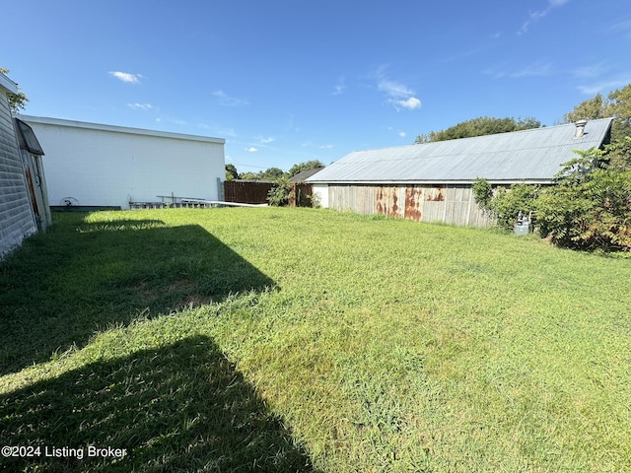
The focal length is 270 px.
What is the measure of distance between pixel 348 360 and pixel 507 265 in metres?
4.53

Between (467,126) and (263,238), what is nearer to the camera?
(263,238)

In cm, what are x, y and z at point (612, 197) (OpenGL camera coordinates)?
(728, 95, -666)

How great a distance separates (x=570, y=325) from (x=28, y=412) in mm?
4732

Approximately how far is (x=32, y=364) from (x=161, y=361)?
0.90 m

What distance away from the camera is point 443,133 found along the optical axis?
34375 millimetres

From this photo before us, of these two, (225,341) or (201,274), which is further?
(201,274)

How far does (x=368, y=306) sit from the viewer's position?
126 inches

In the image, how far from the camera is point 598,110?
2242 centimetres

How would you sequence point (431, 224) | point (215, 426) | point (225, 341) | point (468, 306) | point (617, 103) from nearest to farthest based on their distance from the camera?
1. point (215, 426)
2. point (225, 341)
3. point (468, 306)
4. point (431, 224)
5. point (617, 103)

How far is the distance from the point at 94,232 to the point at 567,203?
11849 mm

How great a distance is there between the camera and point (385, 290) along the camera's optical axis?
371 centimetres

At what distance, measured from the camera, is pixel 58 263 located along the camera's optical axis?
13.5 feet

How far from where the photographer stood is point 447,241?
7184 millimetres

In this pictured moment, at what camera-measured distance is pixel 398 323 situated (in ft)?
9.40

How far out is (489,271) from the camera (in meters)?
4.79

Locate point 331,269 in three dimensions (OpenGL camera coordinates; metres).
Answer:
(0.26, -0.54, -4.43)

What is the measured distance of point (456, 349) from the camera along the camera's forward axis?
8.21 feet

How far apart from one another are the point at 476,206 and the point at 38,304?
11802 mm

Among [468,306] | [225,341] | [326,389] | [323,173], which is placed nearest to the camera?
[326,389]

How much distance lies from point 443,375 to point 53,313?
12.0 ft

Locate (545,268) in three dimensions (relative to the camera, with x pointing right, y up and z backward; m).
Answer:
(4.37, -0.61, -5.16)

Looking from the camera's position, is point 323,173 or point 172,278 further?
point 323,173
